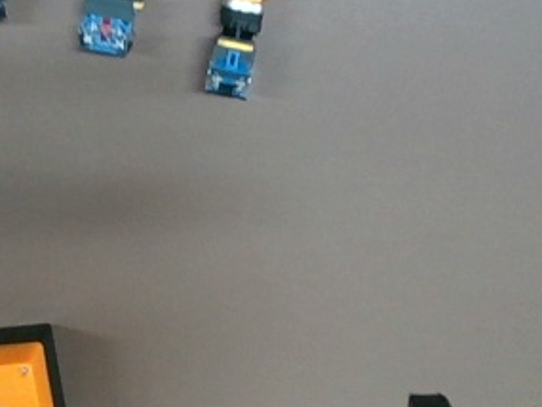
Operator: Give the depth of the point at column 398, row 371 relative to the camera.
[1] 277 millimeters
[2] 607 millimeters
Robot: [2] 607 millimeters
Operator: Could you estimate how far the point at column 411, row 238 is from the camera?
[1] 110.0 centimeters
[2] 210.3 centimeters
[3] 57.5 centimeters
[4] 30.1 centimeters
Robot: [3] 57.5 centimeters
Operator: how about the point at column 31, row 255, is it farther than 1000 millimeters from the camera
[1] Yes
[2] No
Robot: [2] No
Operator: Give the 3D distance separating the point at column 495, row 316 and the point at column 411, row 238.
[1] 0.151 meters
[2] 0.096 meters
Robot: [2] 0.096 meters
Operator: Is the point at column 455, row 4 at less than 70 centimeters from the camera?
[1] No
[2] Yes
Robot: [2] Yes
